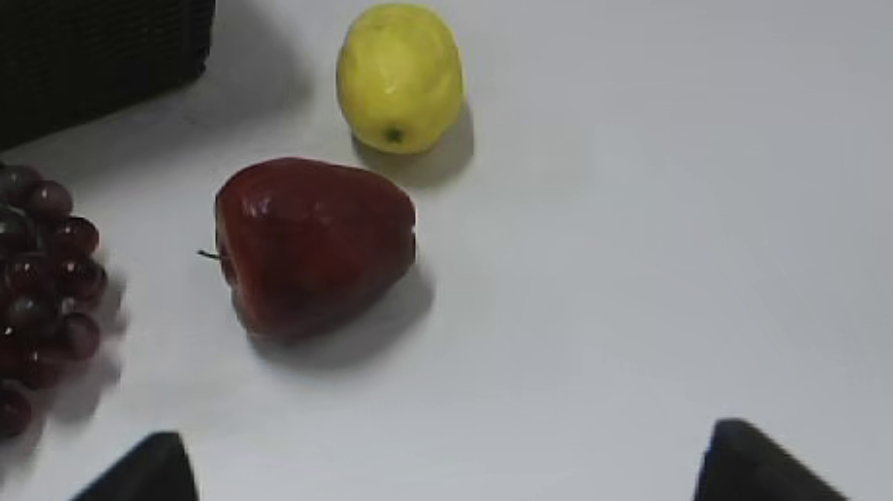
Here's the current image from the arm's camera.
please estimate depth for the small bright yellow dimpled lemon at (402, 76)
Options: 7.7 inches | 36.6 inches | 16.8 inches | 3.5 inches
16.8 inches
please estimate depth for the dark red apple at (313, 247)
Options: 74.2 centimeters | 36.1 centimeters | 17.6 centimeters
36.1 centimeters
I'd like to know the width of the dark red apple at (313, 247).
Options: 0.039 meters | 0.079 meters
0.079 meters
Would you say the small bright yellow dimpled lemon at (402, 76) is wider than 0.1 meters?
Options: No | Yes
No
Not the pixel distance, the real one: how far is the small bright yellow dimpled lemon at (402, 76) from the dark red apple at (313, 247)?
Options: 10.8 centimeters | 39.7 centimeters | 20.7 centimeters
10.8 centimeters
